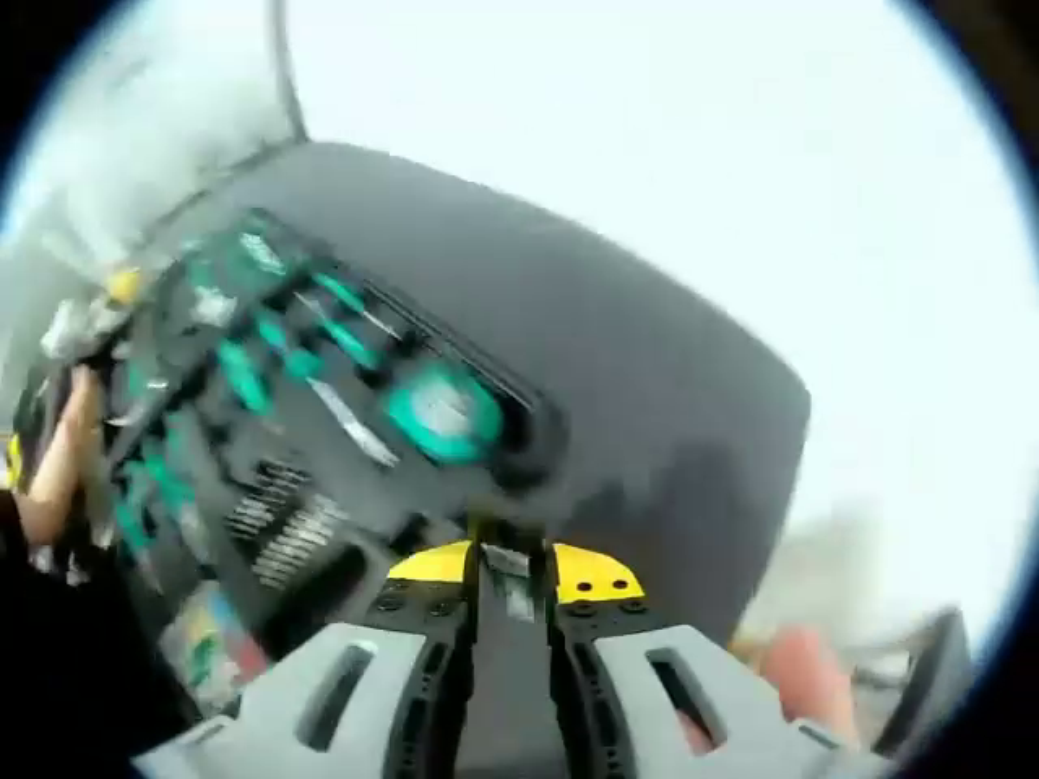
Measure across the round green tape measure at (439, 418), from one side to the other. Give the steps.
Actual size ≈ 5.6 cm
Edge pixels: (414, 445), (478, 380)
Size in pixels = √((478 − 414)² + (445 − 380)²) = 91 px
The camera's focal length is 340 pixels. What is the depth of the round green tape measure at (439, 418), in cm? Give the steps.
Distance from the camera = focal length × actual size / size in pixels = 340 × 5.6 / 91 = 20.9 cm
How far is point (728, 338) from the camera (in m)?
0.296
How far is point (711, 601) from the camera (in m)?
0.173
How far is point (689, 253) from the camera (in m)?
0.315
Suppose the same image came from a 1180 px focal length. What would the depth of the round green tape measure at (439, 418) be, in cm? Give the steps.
Distance from the camera = focal length × actual size / size in pixels = 1180 × 5.6 / 91 = 72.6 cm
